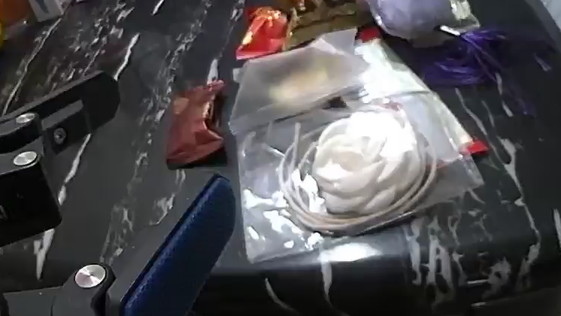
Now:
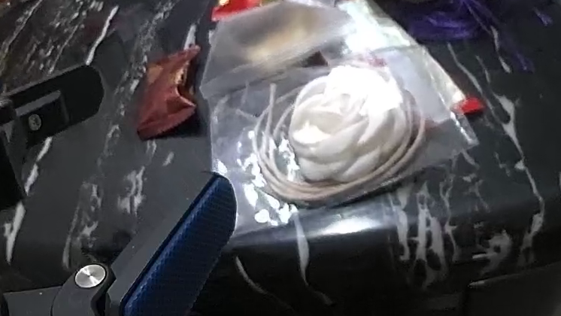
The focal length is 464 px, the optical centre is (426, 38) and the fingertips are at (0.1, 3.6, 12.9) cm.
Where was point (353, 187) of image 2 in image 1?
[372, 219]
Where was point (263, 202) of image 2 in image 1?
[289, 229]
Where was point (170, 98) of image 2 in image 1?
[198, 130]
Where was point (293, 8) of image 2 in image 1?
[317, 55]
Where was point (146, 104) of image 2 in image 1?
[175, 135]
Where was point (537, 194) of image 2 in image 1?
[534, 228]
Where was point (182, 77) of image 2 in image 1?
[209, 110]
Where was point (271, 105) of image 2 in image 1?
[296, 142]
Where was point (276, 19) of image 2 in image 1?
[299, 62]
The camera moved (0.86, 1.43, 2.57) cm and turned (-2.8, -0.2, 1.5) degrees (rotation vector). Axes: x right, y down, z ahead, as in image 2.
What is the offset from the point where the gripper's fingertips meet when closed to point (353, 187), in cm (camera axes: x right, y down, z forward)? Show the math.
Match in image 1: (372, 219)
Lens distortion: small
Without the rotation = (372, 219) rotated by (2.8, 0.2, -1.5) degrees = (379, 195)
Parallax in x = 379 - 353 = 26 px
Pixels from centre = 379 - 426 = -47 px
Depth = (focal length * move right - pixels from centre * move ahead) / parallax = (464 * 0.86 - (-47) * 2.57) / 26 = (399.04 - (-120.79)) / 26 = 519.83 / 26 = 20.0 cm
Right of the camera ~ -3.3 cm
Down from the camera ~ 6.7 cm
Offset = (right, down, depth) - fingertips = (-3.3, 6.7, 20.0) - (0.1, 3.6, 12.9) = (-3.4, 3.1, 7.1) cm
Would the fingertips close on that exact spot? no
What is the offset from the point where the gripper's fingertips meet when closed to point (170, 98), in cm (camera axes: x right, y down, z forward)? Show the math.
Match in image 1: (198, 130)
Lens distortion: too large to triangulate
Estimated depth ~ 23.9 cm
Right of the camera ~ -14.9 cm
Down from the camera ~ 3.4 cm
Offset = (right, down, depth) - fingertips = (-14.9, 3.4, 23.9) - (0.1, 3.6, 12.9) = (-15.0, -0.2, 11.0) cm
Would the fingertips close on that exact spot? no
